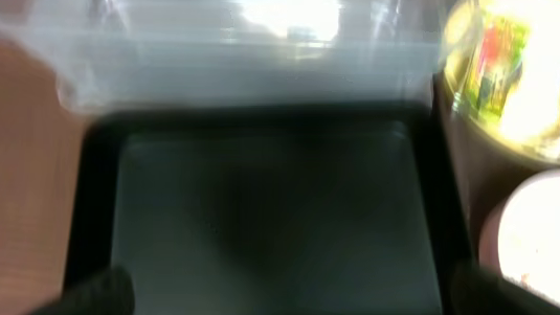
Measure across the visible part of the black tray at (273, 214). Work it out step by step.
Physical span ≈ 27.4 cm
Edge pixels: (73, 229), (463, 224)
Span in the image = √((463 − 73)² + (229 − 224)²) = 390 px
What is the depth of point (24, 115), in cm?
29.3
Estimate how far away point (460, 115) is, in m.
0.305
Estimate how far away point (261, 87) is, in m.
0.282
